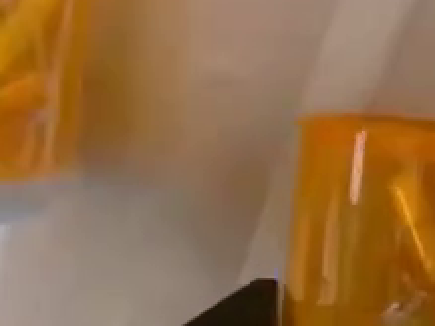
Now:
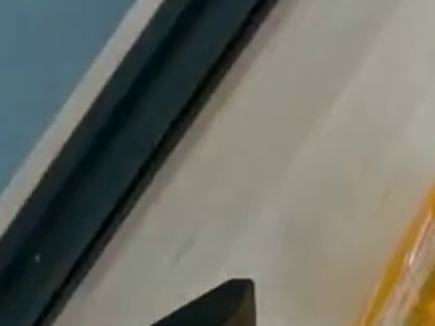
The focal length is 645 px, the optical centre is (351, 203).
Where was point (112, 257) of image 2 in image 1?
out of view
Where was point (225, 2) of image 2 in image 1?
out of view
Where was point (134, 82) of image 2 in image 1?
out of view
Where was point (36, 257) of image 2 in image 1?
out of view
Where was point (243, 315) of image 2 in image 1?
on the gripper
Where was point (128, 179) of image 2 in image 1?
out of view
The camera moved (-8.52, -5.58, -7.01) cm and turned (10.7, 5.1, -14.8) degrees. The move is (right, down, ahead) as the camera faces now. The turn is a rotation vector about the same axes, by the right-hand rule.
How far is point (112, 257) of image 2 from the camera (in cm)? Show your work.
Same point in image 1: out of view, so can't triangulate
Depth by eye ≈ 19.9 cm
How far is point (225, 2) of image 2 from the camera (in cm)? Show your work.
Same point in image 1: out of view, so can't triangulate
Depth by eye ≈ 18.1 cm
